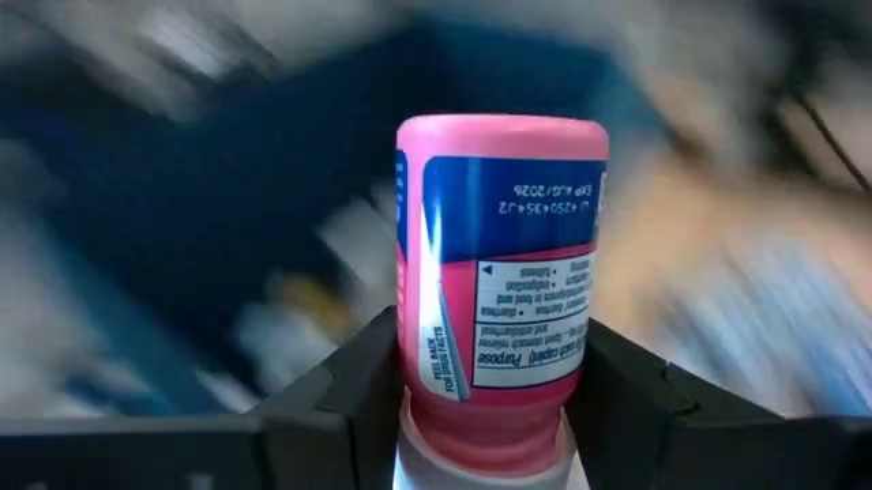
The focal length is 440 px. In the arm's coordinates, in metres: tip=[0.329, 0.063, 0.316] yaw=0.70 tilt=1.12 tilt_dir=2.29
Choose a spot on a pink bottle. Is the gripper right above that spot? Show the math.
Pink bottle: at (503, 274)
Where the gripper would land: (480, 326)
Offset right in the image ~ 0.002 m
Offset up in the image ~ -0.018 m (measured parallel to the ground, though from here the point appears above the landing spot)
Image right, in the arm's axes = (cos(yaw), sin(yaw)) = (cos(0.70), sin(0.70)) = (0.765, 0.644)
Image up, in the arm's axes = (-sin(yaw), cos(yaw)) = (-0.644, 0.765)
Move = offset right * image right + offset up * image up = 0.002 * (0.765, 0.644) + (-0.018) * (-0.644, 0.765) = (0.013, -0.012) m
New position = tip + move = (0.329, 0.063) + (0.013, -0.012) = (0.342, 0.051) m
Distance to move = sqrt(0.013**2 + (-0.012)**2) = 0.018 m
Lined up (within 0.02 m)? 0.018 < 0.02, so yes
